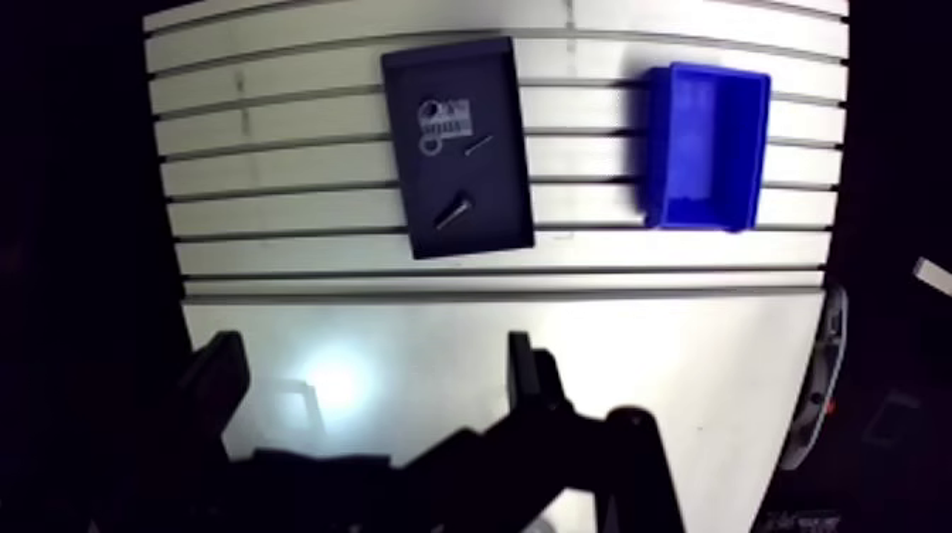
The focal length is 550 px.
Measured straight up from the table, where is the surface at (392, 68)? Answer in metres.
It's 0.021 meters up.
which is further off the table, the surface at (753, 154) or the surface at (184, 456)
It's the surface at (184, 456).
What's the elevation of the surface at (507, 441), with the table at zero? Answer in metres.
Its height is 0.461 meters.
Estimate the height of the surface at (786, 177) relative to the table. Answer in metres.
Its height is 0.000 meters.
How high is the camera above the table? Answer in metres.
It's 0.549 meters up.
